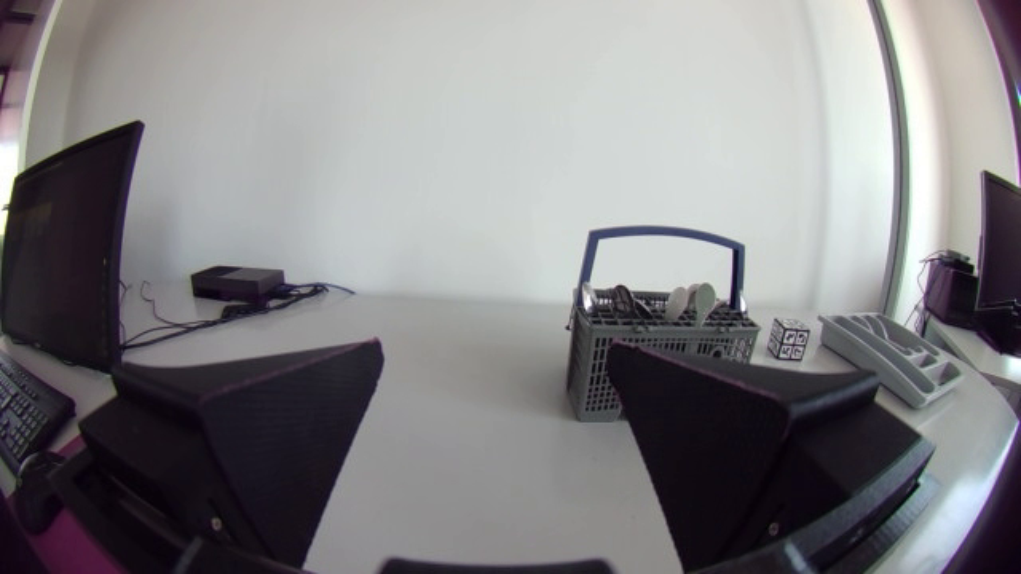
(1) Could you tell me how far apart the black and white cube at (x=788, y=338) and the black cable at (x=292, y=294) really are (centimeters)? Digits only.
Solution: 102.0
